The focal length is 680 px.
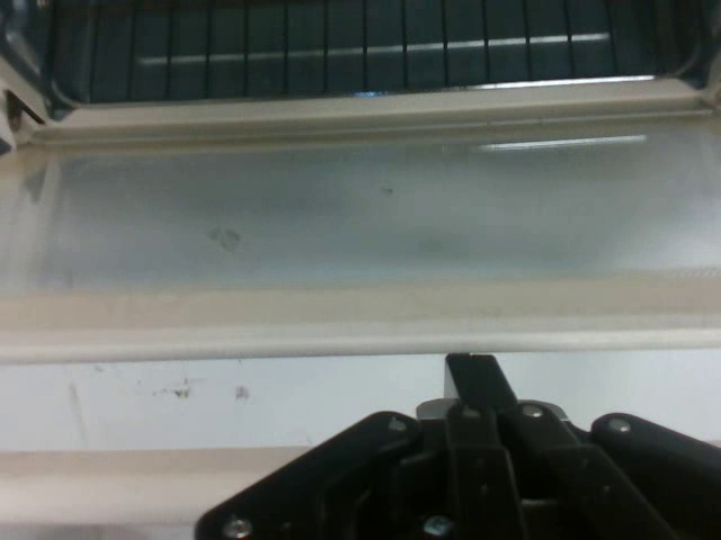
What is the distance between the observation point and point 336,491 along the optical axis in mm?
114

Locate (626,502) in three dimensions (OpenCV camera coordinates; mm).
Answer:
(39, 34, 100)

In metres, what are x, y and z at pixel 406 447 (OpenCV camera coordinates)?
(0.008, 0.033, 0.125)

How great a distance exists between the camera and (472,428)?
0.13 meters

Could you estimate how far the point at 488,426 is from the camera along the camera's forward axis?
0.13m

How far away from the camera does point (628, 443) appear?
0.13m

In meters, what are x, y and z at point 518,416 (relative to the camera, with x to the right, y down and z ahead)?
(0.031, 0.029, 0.136)

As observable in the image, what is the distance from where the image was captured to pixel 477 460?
0.365 ft

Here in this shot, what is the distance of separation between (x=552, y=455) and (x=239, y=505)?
51mm

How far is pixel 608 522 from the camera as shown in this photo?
0.10 meters

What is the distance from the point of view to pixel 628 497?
0.332ft

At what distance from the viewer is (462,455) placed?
0.11 m

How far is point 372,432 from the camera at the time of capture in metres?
0.13
